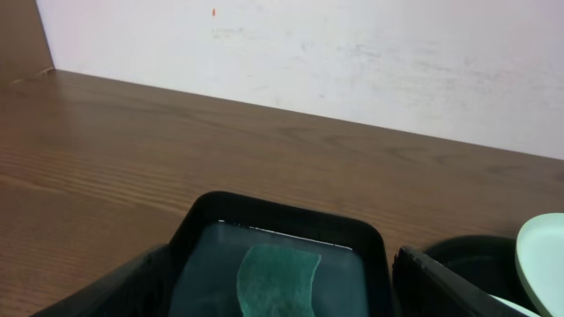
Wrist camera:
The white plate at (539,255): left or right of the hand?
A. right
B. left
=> A
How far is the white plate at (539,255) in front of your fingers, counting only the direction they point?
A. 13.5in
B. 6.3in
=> B
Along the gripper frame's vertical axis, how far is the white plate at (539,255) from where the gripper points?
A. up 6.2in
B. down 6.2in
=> B
